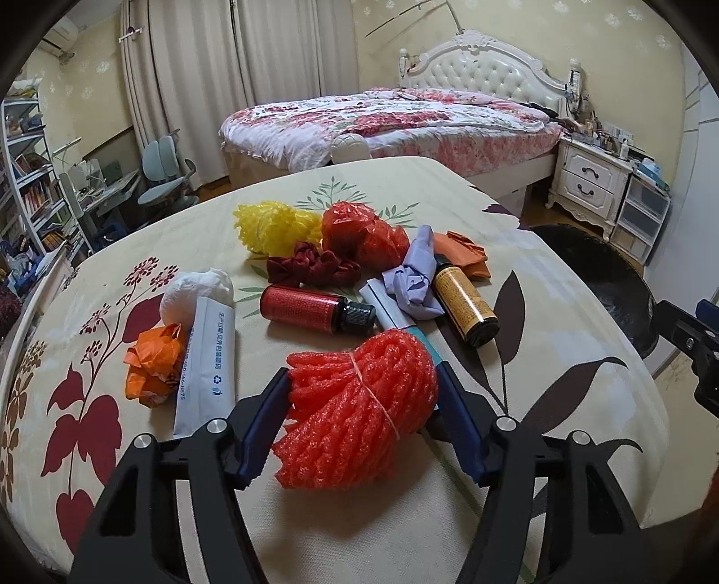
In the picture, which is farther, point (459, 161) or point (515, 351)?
point (459, 161)

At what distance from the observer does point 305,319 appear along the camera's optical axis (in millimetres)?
162

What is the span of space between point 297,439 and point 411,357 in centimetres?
5.3

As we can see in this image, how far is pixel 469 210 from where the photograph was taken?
0.914 feet

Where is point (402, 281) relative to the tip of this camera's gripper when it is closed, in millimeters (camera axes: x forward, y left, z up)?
(33, -25, 47)

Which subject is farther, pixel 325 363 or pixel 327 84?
pixel 327 84

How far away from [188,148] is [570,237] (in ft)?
9.727

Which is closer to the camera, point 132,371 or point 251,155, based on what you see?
point 132,371

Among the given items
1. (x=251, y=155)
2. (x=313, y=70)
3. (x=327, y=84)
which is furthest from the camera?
(x=327, y=84)

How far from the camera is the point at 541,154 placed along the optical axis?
118.3 cm

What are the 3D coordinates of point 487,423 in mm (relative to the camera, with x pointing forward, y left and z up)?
(75, -40, -39)

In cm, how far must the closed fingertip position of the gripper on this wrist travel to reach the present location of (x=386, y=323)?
4.1

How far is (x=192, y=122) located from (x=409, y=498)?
3.007 m

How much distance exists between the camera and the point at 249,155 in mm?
1008

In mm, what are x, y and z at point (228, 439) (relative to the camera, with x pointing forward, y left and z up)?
(68, 39, -41)

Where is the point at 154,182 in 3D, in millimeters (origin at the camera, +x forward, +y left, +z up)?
(1818, 1889, 1093)

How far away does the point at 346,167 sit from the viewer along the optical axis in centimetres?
39.8

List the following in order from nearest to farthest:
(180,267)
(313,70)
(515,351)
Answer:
(515,351) → (180,267) → (313,70)

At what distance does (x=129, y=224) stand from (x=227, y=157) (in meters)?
1.310

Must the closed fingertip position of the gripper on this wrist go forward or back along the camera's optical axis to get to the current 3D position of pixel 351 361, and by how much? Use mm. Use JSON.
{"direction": "back", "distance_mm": 22}

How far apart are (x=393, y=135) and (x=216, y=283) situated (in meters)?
0.694

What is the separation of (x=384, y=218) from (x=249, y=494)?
0.257 metres

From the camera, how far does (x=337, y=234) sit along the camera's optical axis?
0.643 ft

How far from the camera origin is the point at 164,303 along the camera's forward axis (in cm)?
16.0

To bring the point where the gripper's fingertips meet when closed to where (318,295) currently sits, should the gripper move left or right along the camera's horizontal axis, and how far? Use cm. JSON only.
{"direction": "left", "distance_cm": 2.5}

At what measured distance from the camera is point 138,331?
18.9 cm

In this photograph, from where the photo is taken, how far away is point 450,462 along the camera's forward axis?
0.111 meters
